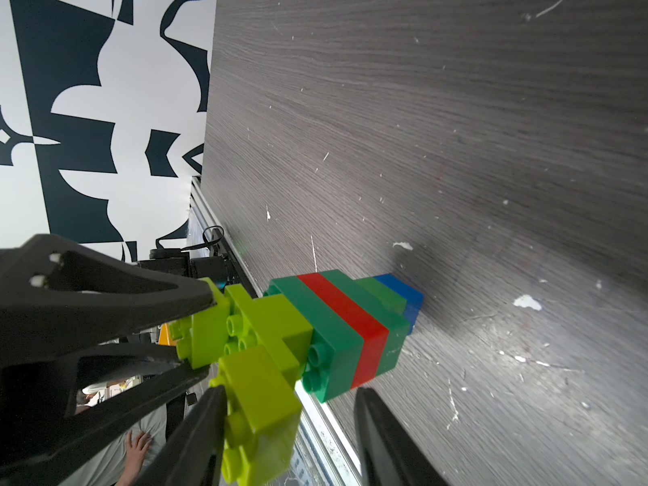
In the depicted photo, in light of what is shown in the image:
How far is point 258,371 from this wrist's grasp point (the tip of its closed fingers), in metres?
0.02

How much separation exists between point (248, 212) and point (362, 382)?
12.98 inches

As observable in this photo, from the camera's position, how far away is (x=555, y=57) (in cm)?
13.8

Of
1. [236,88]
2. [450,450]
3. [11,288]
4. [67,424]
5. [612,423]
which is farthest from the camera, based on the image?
[236,88]

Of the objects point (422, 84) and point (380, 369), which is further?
point (422, 84)

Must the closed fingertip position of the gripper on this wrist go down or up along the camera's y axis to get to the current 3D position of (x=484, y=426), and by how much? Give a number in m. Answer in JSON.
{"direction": "down", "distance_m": 0.050}

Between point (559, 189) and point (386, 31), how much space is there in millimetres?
155

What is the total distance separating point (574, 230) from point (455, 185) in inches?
2.31

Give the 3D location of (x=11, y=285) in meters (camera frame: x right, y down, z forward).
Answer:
(-0.103, 0.013, 0.080)

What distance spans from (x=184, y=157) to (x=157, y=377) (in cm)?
62.3

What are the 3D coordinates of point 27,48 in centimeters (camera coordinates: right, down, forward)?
(-50.6, -31.1, 41.7)

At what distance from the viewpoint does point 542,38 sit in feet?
0.47

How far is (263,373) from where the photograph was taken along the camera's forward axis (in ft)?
0.33

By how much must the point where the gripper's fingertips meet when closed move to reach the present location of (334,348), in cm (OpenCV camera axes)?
(1.3, -0.6, 3.1)

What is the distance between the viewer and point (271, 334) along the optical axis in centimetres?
12.0

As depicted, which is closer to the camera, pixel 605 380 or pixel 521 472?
pixel 605 380

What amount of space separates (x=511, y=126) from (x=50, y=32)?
690 mm

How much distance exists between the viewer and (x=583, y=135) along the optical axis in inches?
5.20

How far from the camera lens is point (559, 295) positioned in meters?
0.14

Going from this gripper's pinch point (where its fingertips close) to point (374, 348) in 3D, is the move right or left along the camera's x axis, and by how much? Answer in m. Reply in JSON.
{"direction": "right", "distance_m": 0.034}

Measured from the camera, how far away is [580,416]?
5.46 inches

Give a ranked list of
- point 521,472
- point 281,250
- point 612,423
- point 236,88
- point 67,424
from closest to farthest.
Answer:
point 67,424, point 612,423, point 521,472, point 281,250, point 236,88

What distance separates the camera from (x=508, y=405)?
161 mm

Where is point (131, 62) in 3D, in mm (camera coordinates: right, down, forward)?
(-380, -331, 501)

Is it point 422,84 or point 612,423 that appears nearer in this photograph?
point 612,423

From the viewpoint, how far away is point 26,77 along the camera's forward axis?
0.43m

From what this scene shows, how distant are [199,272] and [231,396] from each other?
367 millimetres
